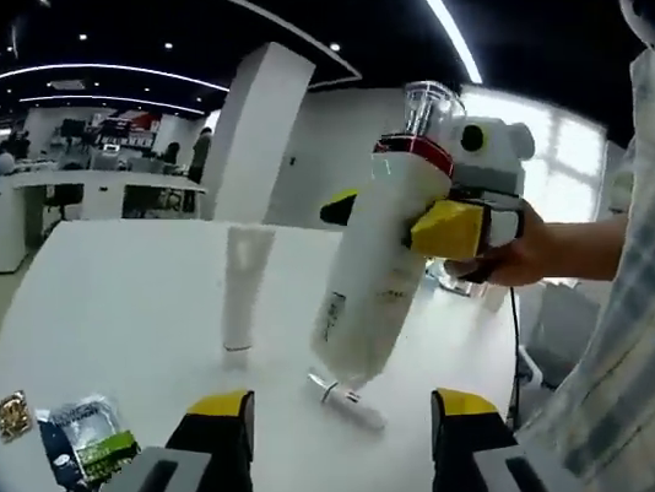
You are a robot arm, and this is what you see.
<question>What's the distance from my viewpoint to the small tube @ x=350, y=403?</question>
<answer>26.2 cm</answer>
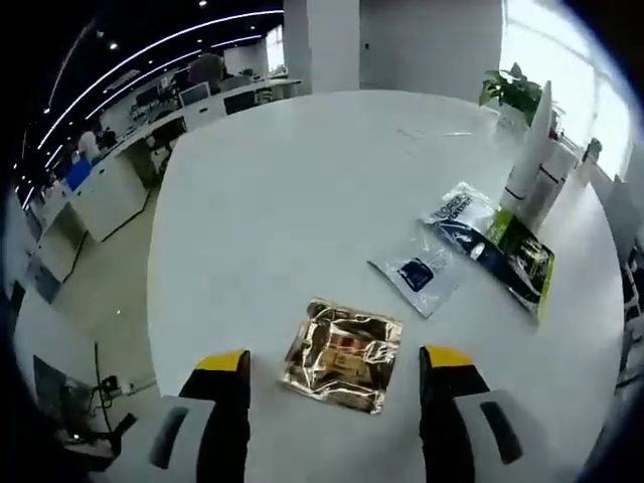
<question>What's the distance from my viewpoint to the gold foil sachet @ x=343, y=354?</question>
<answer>12.0 cm</answer>
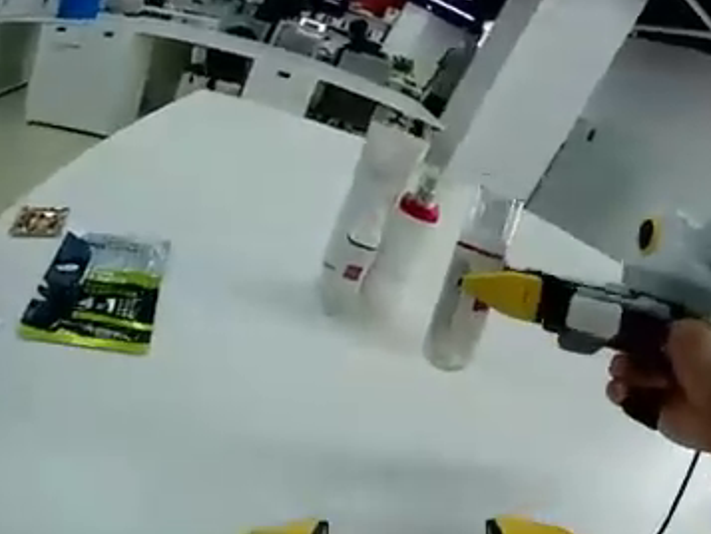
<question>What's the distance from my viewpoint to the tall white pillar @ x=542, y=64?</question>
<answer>239.8 cm</answer>
